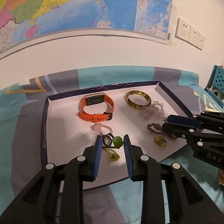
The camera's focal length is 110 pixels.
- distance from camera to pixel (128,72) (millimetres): 307
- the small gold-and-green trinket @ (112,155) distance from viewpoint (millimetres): 151
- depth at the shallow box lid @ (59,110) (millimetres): 208
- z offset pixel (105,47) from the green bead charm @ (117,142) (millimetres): 127
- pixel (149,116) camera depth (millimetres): 213
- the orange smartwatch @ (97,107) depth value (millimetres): 222
